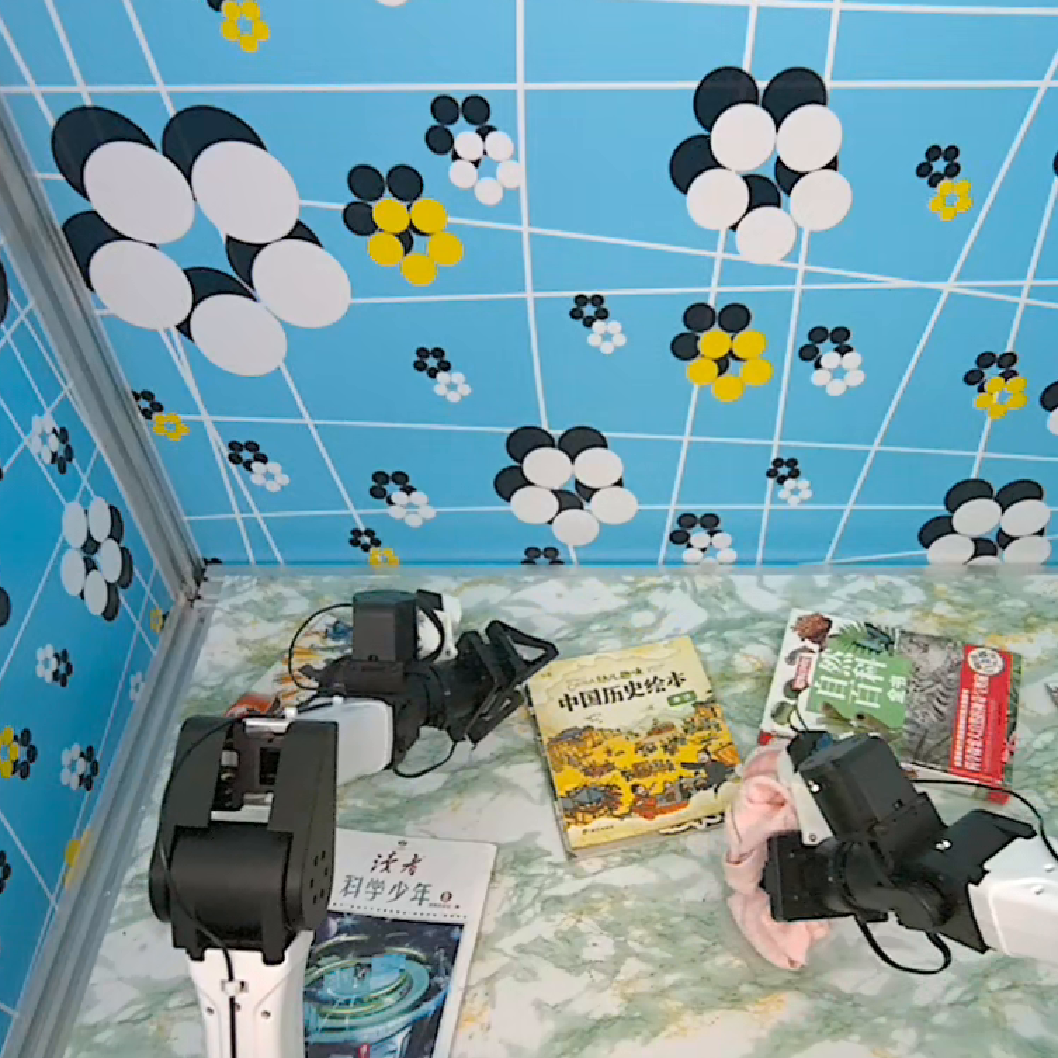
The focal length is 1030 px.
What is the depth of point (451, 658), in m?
0.99
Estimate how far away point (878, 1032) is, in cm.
88.3
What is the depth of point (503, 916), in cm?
95.2
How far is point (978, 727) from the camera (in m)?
1.04
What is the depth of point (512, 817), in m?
1.02
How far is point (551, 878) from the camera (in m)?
0.98
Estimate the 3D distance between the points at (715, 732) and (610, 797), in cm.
13.3
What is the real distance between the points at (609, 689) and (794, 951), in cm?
37.1
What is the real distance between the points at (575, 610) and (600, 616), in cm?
3.3
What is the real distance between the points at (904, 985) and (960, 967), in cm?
5.5
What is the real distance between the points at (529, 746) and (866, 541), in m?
0.48
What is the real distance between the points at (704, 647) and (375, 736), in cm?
46.3
